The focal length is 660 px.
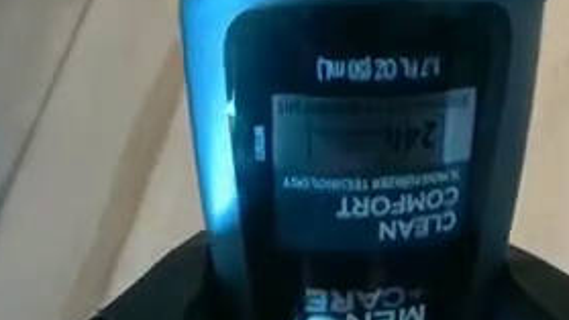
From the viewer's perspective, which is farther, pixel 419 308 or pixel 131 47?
pixel 131 47

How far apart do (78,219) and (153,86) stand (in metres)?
0.06

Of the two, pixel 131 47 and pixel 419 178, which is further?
pixel 131 47

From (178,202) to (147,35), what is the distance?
0.07 m

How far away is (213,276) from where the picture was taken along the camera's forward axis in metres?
0.09

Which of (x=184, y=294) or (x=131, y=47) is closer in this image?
(x=184, y=294)

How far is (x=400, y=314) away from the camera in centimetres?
8.9

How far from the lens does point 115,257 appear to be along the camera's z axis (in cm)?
22.0

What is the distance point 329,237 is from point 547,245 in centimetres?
16.6

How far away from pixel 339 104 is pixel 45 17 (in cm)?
20.4

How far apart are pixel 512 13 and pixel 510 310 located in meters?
0.04

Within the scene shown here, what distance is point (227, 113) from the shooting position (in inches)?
3.30

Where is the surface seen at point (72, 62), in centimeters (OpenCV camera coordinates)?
(-7.9, -3.6, 24.5)

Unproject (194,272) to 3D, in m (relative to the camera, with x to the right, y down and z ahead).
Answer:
(-0.012, 0.015, 0.089)

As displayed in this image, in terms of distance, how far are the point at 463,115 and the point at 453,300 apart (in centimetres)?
2.6

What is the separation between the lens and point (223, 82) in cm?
8.2

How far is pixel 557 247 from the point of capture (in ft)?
0.74

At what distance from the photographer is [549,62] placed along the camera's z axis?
25.1cm

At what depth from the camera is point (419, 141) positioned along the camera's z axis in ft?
0.26

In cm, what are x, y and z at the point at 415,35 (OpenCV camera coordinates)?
(1.5, -1.4, 7.6)

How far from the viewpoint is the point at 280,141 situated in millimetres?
81
